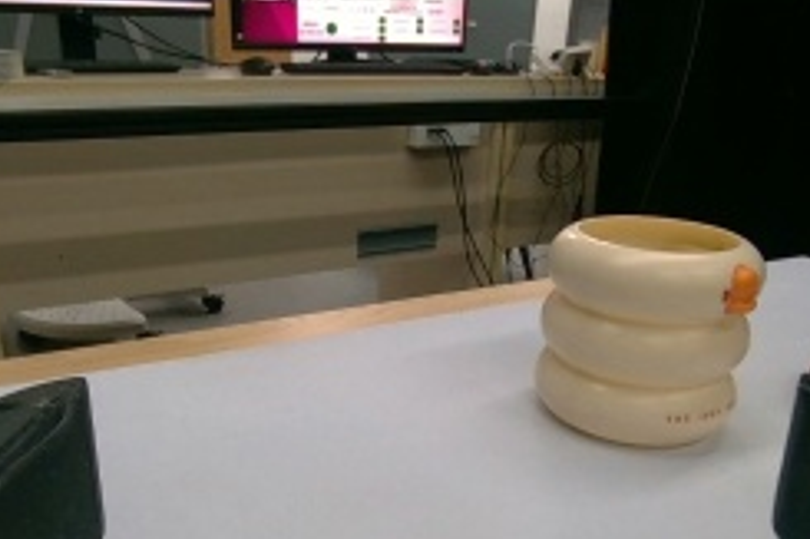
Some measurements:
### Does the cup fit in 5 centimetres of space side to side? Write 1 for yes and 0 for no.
0

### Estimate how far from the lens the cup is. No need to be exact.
Roughly 33 centimetres.

